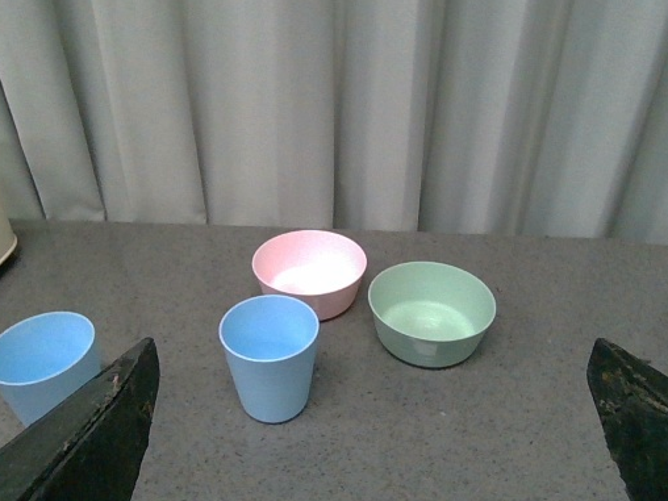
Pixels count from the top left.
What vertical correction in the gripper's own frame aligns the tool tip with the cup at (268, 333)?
0.228 metres down

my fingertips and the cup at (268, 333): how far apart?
around 0.358 metres

